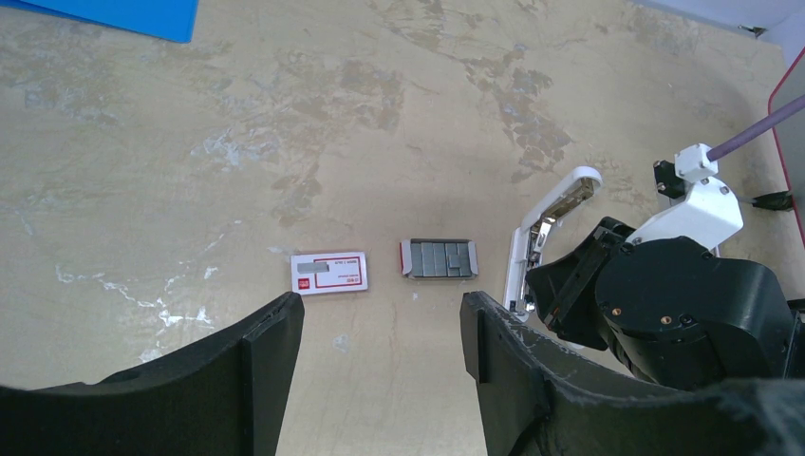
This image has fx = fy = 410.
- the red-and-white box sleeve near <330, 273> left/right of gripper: Left
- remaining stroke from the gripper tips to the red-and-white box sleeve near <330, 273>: 0.144 metres
